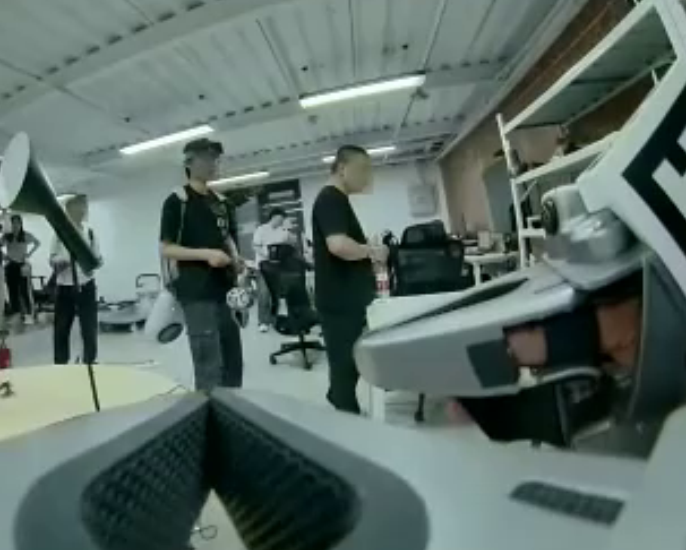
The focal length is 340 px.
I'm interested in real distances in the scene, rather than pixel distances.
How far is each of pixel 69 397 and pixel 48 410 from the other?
9.9 cm

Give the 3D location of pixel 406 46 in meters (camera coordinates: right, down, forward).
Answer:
(0.808, -2.297, 3.263)

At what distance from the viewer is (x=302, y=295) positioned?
10.632 ft

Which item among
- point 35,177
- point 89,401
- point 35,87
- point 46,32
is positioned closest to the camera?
point 35,177

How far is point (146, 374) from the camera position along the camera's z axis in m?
0.995

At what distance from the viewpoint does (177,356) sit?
11.703 feet

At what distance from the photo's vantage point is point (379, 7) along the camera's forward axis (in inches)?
98.08

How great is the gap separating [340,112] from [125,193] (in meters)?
3.825

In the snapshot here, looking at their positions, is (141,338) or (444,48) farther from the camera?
(141,338)

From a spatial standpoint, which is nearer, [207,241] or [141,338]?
[207,241]

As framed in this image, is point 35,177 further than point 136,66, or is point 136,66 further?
point 136,66

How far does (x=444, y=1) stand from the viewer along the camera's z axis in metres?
2.396

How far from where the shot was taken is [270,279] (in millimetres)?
3271

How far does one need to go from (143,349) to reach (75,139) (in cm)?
315.6

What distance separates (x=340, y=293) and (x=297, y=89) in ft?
9.952

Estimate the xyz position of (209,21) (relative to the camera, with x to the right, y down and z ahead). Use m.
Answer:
(-0.820, -1.812, 1.911)

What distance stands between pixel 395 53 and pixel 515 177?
174.5 cm

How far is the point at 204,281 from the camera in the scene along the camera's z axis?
5.894ft

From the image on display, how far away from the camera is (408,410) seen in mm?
2431

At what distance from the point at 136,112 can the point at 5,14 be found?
2.188 m

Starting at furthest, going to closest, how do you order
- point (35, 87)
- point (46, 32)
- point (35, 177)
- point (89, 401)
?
point (35, 87)
point (46, 32)
point (89, 401)
point (35, 177)

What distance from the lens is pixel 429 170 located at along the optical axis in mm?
6061

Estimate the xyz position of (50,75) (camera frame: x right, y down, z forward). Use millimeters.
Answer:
(-2445, -1765, 1931)
